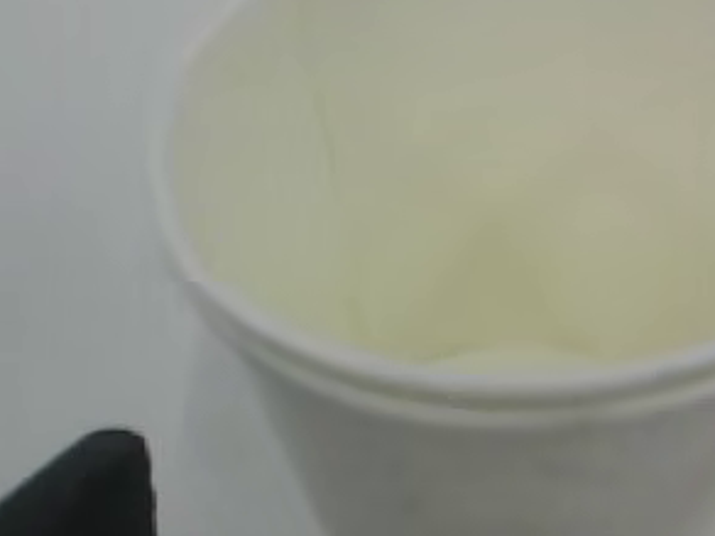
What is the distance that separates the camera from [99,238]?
216mm

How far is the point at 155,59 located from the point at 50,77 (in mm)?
20

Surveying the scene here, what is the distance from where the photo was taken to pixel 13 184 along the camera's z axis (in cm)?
22.7

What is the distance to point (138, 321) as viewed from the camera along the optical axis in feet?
0.667

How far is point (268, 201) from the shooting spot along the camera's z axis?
134 mm

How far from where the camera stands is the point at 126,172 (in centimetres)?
22.7

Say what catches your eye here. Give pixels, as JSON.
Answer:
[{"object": "paper cup", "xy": [535, 316]}]

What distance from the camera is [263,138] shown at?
0.131 meters

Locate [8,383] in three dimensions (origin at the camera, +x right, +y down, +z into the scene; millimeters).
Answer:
(-54, 18, 198)

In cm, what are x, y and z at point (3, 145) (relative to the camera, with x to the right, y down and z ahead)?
(-6.5, -2.3, 23.5)

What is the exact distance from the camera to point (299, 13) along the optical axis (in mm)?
128

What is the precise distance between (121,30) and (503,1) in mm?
139

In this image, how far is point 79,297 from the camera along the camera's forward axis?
208mm

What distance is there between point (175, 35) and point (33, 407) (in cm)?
9.2
